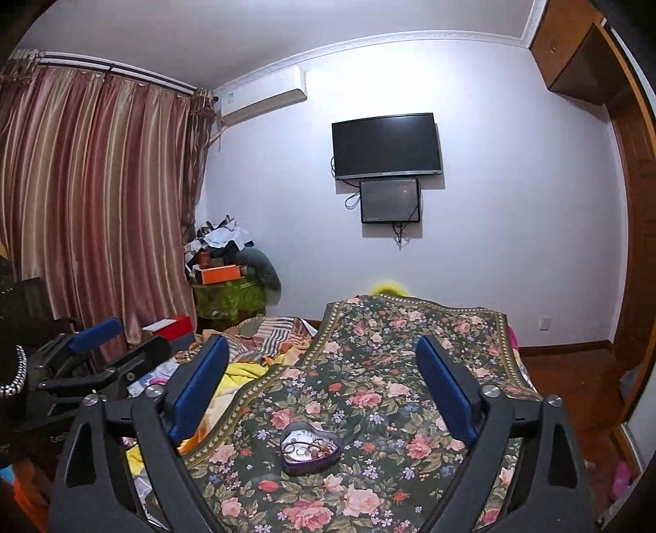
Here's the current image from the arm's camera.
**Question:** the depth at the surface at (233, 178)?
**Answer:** 210.1 centimeters

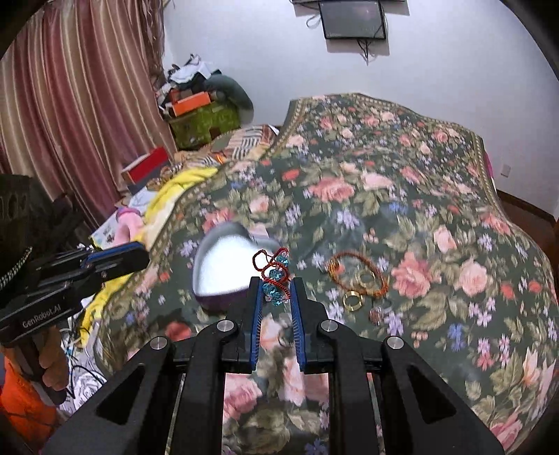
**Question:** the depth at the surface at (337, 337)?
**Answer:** 7.1 centimeters

